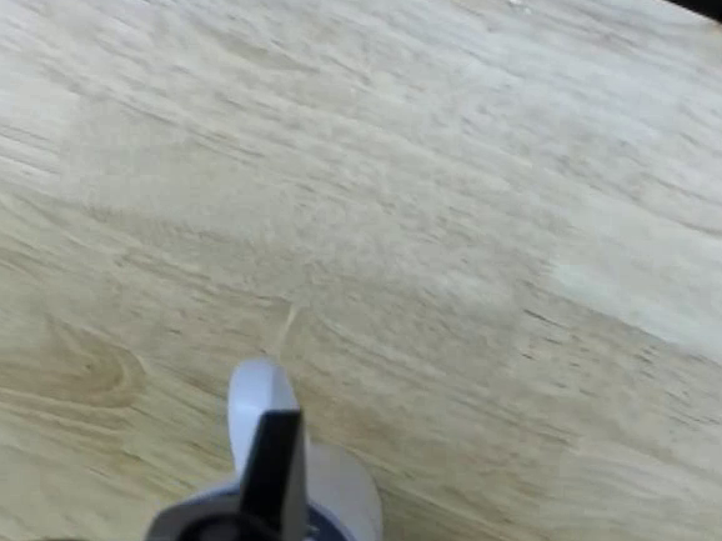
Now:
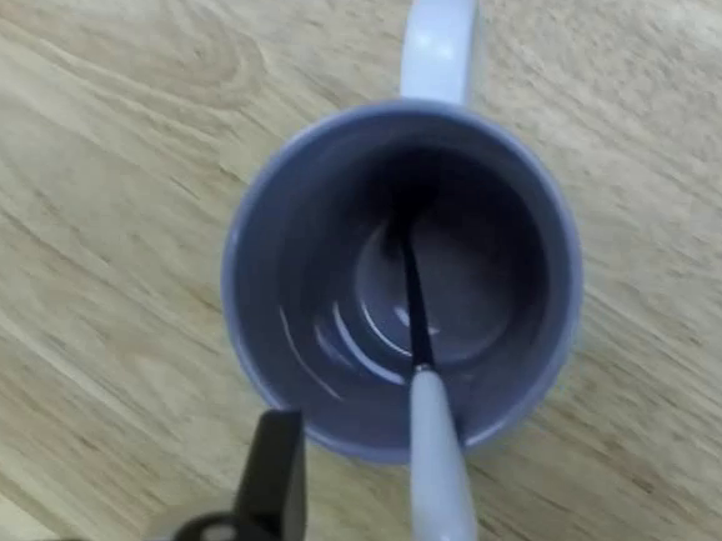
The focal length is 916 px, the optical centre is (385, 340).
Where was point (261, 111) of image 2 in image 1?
[147, 404]
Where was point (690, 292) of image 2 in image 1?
[497, 485]
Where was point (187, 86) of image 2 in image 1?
[85, 395]
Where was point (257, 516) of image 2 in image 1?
on the gripper
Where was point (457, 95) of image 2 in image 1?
hidden
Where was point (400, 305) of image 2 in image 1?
hidden
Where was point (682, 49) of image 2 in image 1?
[453, 307]
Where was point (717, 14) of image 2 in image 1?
[474, 277]
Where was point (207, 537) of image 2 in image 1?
on the gripper
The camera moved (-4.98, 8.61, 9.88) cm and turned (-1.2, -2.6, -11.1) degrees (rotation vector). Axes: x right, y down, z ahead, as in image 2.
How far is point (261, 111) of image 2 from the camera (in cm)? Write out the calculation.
Match in image 1: (147, 404)
Lens distortion: small
Without the rotation = (147, 404) rotated by (1.2, 2.6, 11.1) degrees = (185, 342)
Parallax in y = 342 - 111 = 231 px
Pixels from centre = 342 - 340 = 2 px
Depth = (focal length · move down - pixels from centre · move ahead) / parallax = (916 · 8.61 - 2 · 9.88) / 231 = (7886.76 - 19.76) / 231 = 7867 / 231 = 34.1 cm
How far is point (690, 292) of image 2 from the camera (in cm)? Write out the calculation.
Match in image 1: (497, 485)
Lens distortion: small
Without the rotation = (497, 485) rotated by (1.2, 2.6, 11.1) degrees = (510, 489)
Parallax in y = 489 - 292 = 197 px
Pixels from centre = 489 - 340 = 149 px
Depth = (focal length · move down - pixels from centre · move ahead) / parallax = (916 · 8.61 - 149 · 9.88) / 197 = (7886.76 - 1472.12) / 197 = 6414.64 / 197 = 32.6 cm
